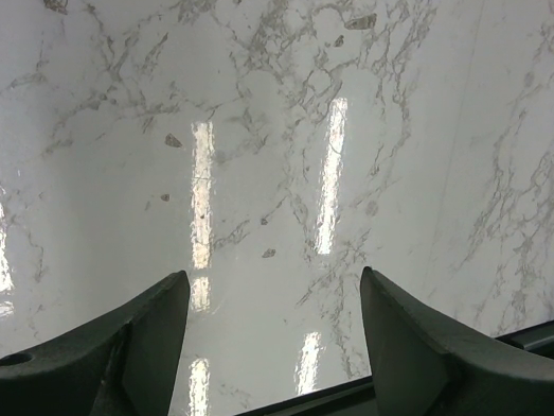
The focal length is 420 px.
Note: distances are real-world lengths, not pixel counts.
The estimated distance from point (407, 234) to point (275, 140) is 155 mm.
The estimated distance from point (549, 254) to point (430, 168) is 247 mm.
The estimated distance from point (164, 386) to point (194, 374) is 196 mm.
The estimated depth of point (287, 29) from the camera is 258 mm.
